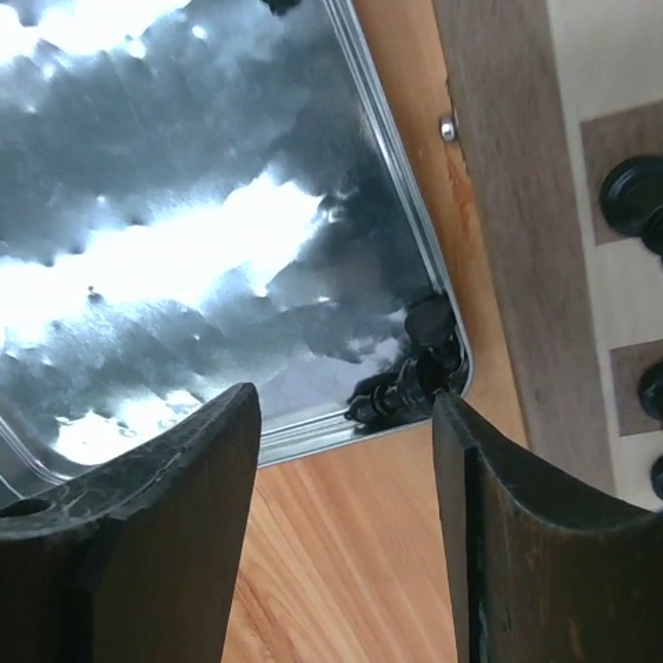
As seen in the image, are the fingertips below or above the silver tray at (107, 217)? below
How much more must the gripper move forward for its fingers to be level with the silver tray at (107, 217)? 0.059 m
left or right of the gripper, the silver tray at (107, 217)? left
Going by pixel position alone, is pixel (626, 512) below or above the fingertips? below
